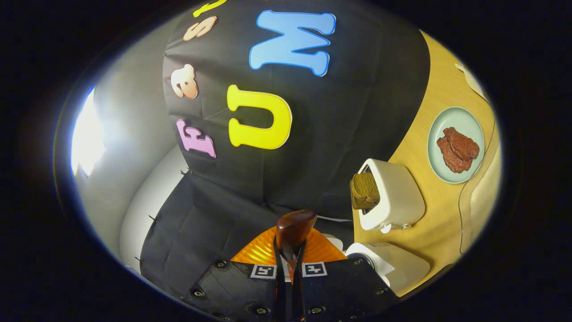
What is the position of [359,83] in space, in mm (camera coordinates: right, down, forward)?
(228, -284, 341)

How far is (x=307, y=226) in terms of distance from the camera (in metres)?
0.091

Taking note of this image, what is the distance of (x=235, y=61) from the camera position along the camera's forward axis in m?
0.379

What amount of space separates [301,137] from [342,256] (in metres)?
0.507

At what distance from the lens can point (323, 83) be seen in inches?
14.97

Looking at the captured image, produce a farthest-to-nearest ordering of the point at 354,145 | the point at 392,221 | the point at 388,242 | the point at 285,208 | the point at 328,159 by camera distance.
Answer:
the point at 285,208, the point at 328,159, the point at 354,145, the point at 388,242, the point at 392,221

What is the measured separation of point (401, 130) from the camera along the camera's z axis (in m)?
0.393

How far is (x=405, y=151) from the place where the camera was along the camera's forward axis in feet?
1.264

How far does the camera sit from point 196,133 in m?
0.671

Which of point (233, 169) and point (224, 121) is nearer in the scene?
point (224, 121)

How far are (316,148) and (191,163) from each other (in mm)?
831

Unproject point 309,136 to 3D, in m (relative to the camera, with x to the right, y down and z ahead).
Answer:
(0.084, -0.119, 0.534)

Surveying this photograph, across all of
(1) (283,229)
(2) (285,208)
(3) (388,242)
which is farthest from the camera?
(2) (285,208)

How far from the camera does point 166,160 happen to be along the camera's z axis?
1873mm

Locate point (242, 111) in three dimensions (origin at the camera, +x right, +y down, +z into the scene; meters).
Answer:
(-0.182, -0.244, 0.531)

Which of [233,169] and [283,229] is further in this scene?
[233,169]

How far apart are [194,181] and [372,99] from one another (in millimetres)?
1152

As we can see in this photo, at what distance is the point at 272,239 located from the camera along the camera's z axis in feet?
0.340

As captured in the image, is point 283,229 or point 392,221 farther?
point 392,221

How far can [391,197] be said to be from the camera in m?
0.250

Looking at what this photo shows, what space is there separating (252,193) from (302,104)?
0.643m

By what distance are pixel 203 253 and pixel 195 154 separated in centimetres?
75.5

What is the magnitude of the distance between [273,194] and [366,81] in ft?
2.503
